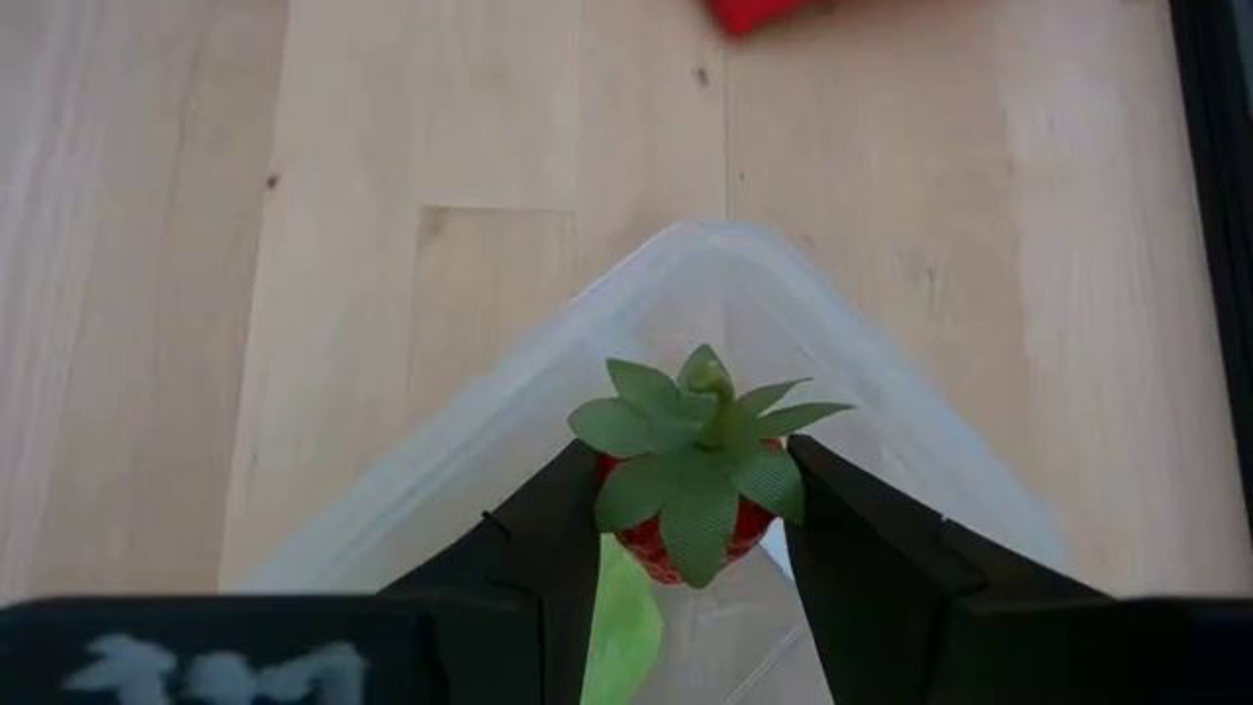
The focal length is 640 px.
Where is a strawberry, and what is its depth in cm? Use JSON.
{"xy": [684, 488], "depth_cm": 9.1}
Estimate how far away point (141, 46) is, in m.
0.20
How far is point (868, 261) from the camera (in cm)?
20.0
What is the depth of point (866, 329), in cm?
19.5
